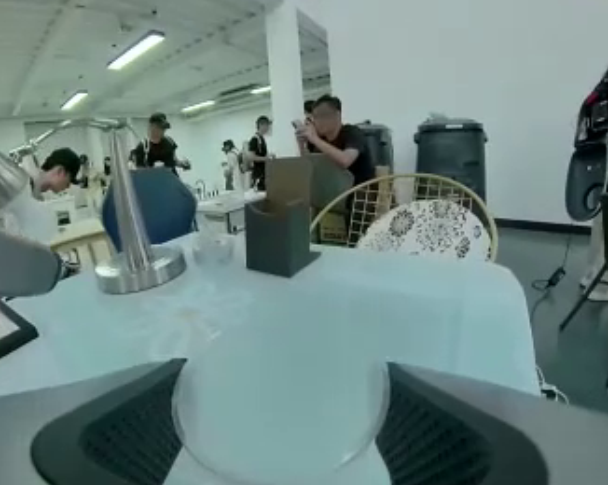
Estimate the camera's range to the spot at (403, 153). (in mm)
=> about 2777 mm
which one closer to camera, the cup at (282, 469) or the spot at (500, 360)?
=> the cup at (282, 469)
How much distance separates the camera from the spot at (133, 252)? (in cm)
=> about 38.8 cm
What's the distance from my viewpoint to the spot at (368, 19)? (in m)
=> about 2.539 m
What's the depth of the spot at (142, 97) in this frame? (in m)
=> about 4.352 m
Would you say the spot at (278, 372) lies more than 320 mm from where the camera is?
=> no
